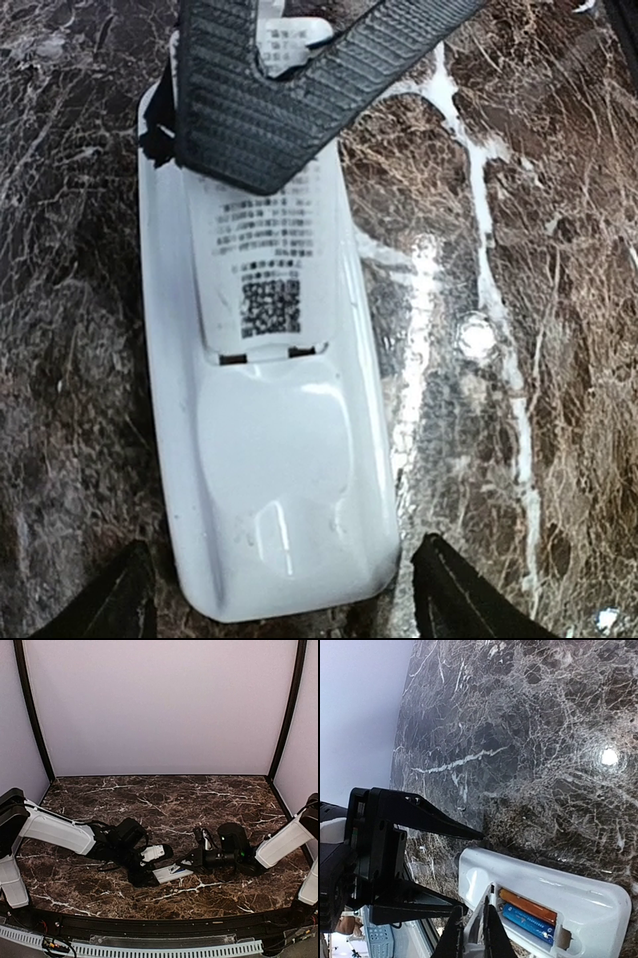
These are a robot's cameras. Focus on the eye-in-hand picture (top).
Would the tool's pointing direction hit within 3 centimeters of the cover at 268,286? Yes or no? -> no
